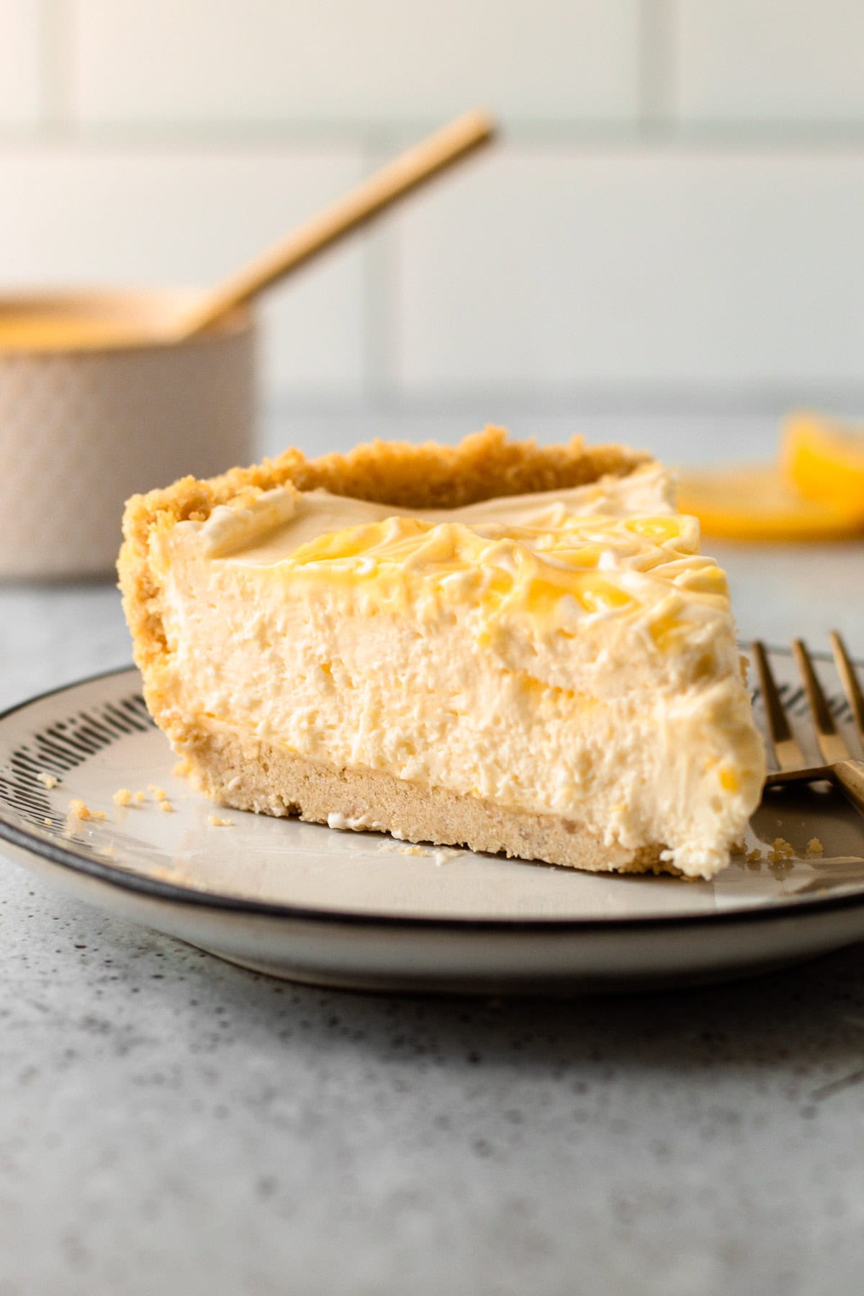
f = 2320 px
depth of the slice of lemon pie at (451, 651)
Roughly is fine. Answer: 383 mm
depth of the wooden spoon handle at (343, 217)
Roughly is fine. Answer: 592 mm
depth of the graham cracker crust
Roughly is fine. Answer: 393 mm
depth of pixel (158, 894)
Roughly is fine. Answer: 331 mm
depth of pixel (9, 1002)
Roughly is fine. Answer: 353 mm
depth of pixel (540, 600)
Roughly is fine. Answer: 371 mm
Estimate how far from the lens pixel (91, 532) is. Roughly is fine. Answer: 590 mm
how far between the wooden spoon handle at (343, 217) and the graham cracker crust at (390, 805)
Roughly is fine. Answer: 242 mm
